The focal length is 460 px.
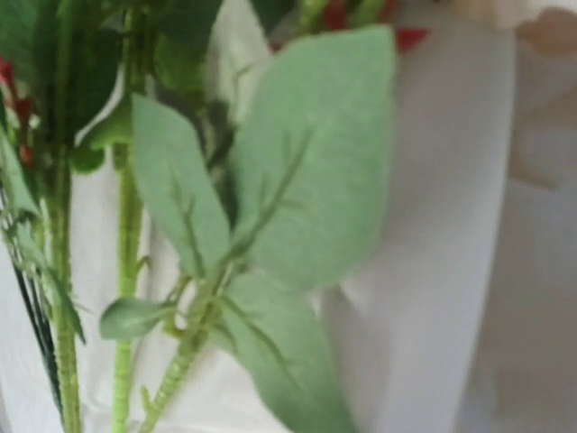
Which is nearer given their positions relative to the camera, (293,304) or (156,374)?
(293,304)

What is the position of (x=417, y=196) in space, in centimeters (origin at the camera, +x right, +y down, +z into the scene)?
(3.0, -0.5, 10.0)

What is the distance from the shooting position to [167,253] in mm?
159

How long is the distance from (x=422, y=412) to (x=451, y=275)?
3.5 centimetres

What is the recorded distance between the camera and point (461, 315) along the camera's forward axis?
0.095 meters

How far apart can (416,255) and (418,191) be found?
14 mm

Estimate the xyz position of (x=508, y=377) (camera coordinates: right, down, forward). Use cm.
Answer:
(4.8, 3.4, 8.9)

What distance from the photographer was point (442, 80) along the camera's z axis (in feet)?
0.312

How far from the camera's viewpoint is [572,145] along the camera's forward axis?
80 mm

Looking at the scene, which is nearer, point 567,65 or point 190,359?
point 567,65

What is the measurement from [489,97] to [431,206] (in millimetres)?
26

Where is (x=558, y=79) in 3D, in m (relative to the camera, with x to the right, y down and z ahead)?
(0.054, -0.027, 0.081)

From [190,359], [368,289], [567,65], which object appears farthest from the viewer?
[190,359]

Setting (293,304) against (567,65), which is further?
(293,304)

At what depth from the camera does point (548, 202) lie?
3.28 inches

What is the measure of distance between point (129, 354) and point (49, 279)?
47 mm

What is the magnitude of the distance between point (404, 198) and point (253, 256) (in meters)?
0.040

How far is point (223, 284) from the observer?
4.79 inches

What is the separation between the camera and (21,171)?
0.434 feet

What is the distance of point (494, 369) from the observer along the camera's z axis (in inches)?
3.58

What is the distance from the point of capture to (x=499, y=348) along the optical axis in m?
0.090

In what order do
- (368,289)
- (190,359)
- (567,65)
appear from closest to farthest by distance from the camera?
(567,65) < (368,289) < (190,359)

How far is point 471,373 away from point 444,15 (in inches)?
3.11
